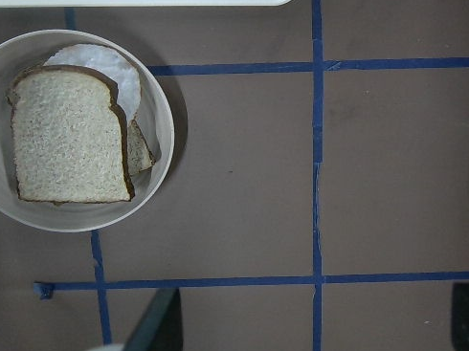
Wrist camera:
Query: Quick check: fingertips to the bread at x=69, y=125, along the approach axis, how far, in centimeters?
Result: 26.3 cm
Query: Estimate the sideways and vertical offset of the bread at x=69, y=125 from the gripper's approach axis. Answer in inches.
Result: left 8.3 in and up 1.5 in
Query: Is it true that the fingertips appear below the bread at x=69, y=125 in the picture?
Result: yes
